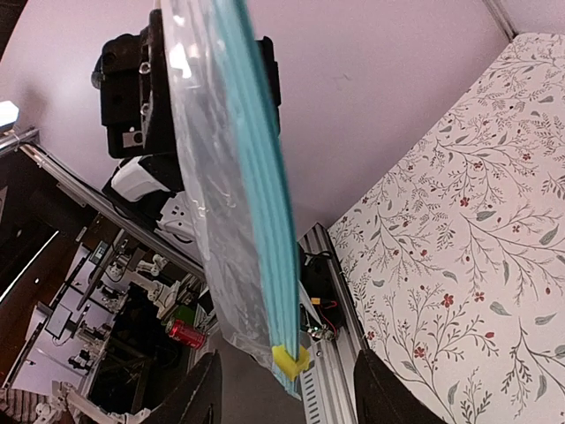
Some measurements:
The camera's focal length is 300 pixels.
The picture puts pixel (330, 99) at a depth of 611 mm.
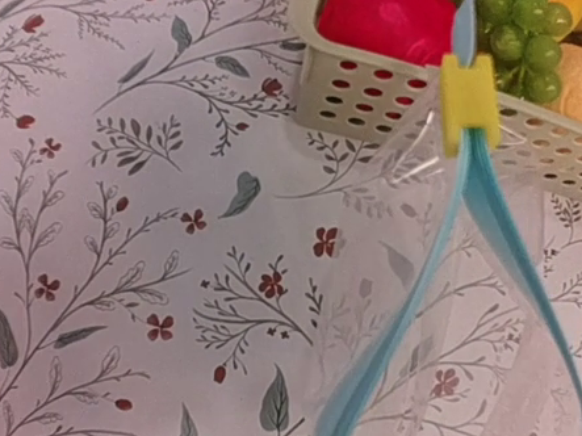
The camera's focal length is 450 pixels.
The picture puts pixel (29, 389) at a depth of 186 mm.
